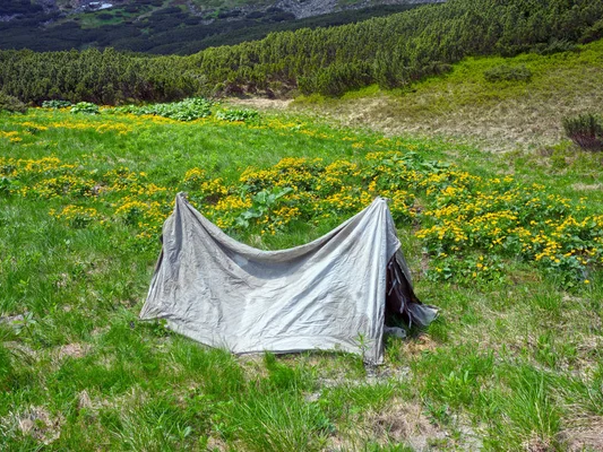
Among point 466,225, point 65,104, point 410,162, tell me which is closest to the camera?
point 466,225

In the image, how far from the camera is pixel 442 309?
216 inches

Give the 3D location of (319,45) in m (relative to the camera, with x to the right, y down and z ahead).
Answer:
(1.63, -15.99, 37.50)

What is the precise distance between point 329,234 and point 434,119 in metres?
19.4

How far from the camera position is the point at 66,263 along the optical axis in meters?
7.04

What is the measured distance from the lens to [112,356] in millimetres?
4737

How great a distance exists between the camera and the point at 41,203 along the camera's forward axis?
9.82 m

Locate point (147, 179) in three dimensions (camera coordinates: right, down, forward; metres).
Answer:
(-4.22, -1.29, 11.79)

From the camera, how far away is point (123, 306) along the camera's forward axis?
5895 mm

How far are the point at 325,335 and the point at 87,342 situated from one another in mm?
2777

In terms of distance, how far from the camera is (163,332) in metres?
5.26

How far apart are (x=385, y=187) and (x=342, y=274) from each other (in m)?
6.22

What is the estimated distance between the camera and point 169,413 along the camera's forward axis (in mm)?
3701

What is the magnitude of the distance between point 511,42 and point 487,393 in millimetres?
28935

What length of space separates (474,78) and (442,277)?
2266 centimetres

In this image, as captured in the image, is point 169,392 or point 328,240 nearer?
point 169,392

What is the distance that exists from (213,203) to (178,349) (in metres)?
6.22

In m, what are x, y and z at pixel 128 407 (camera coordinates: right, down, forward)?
(-1.52, 1.60, 3.78)

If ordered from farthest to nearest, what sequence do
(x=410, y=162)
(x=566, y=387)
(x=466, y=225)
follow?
(x=410, y=162)
(x=466, y=225)
(x=566, y=387)

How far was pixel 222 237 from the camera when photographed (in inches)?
219

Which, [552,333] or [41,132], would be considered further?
[41,132]

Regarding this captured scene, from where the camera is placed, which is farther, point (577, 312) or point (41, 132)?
point (41, 132)

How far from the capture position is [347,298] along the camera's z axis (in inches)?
187
